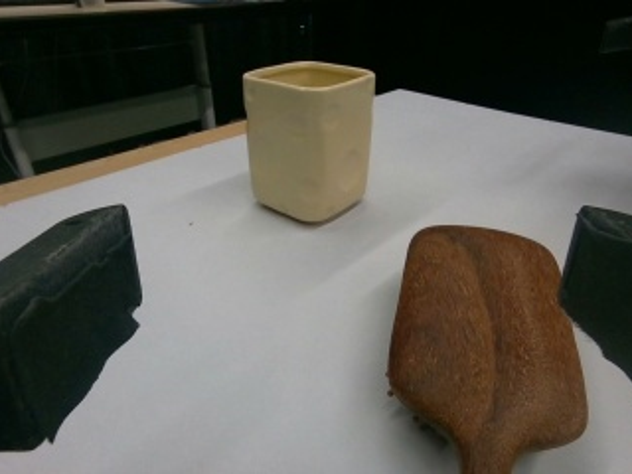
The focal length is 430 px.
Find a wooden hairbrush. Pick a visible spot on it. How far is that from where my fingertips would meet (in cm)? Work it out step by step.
Where the fingertips would meet: pixel (358, 261), depth: about 11.2 cm
Wooden hairbrush: pixel (482, 346), depth: about 18.1 cm
Ahead = object depth - fingertip depth = 18.1 - 11.2 = 6.9 cm
Right of the fingertips: about 5.9 cm
Down from the fingertips: about 4.0 cm
Total distance = sqrt(ahead^2 + right^2 + down^2) = sqrt(6.9^2 + 5.9^2 + 4.0^2) = 9.9 cm
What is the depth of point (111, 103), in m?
1.652
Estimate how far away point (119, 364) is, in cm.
22.2
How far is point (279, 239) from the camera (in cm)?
32.8
